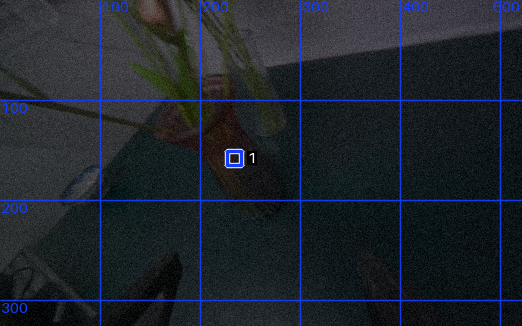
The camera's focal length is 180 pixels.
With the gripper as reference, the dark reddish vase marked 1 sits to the left.
